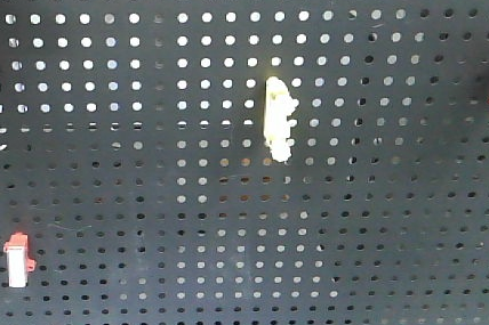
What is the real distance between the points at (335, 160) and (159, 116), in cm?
13.4
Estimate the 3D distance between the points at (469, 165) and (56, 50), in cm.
31.2
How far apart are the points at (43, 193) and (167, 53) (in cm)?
14.2
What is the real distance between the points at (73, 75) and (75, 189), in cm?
9.0
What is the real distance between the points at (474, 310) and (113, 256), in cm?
31.1
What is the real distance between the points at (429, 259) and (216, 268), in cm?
17.3
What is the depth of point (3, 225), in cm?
43.2
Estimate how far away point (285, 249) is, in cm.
44.7
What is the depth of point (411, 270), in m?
0.461
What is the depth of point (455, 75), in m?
0.389
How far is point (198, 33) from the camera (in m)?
0.369
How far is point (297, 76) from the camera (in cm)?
38.3
